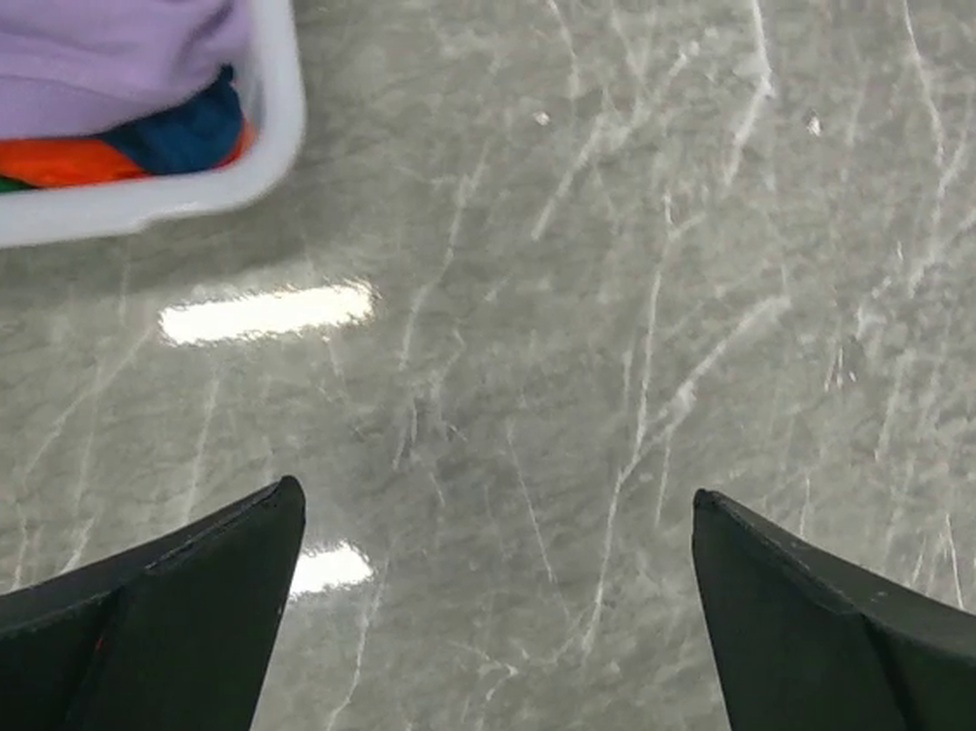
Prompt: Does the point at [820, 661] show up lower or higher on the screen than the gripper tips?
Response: lower

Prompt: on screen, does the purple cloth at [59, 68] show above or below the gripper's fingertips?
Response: above

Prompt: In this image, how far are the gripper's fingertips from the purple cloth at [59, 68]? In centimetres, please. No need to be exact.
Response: 22 centimetres

